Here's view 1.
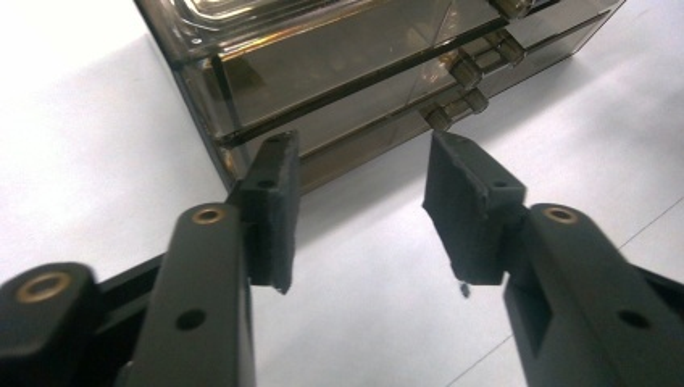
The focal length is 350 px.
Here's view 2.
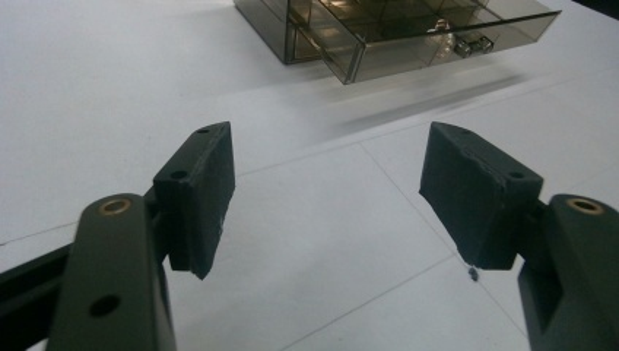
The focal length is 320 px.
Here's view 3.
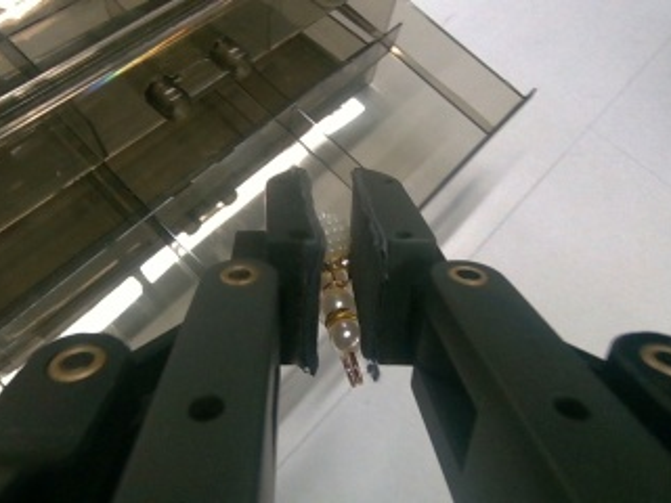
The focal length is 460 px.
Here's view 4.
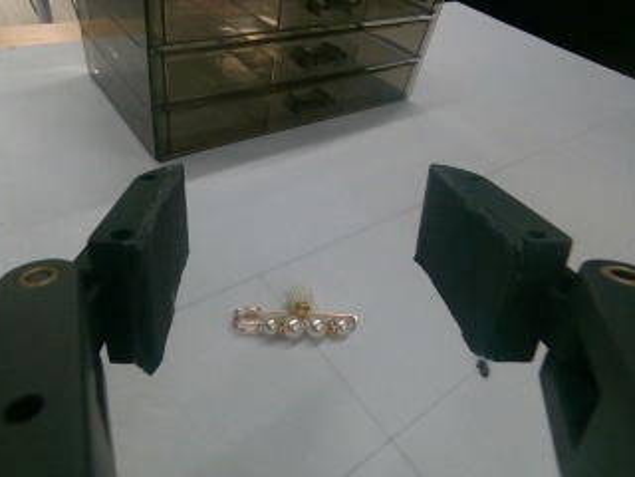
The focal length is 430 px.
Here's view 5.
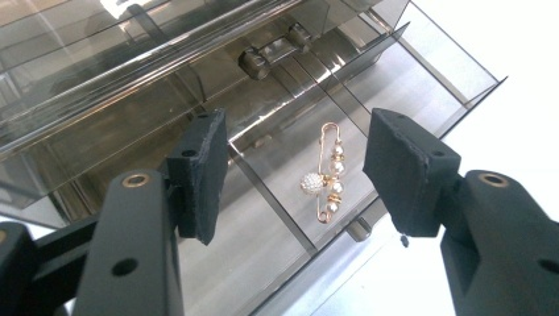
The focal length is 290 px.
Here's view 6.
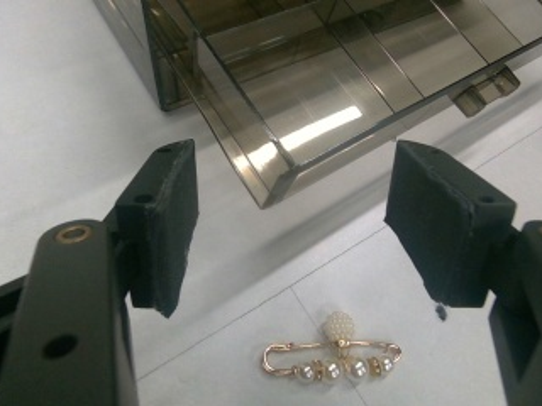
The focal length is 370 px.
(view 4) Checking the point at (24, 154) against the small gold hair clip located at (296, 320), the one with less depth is the small gold hair clip located at (296, 320).
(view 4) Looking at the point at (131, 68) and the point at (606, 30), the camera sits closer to the point at (131, 68).
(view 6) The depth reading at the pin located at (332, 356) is 14.2 cm.
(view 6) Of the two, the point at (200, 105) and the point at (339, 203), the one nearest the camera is the point at (200, 105).
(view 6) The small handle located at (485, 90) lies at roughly 15.9 cm from the camera.
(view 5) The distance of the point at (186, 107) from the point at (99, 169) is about 10.0 cm.
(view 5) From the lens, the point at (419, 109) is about 22.2 cm away.
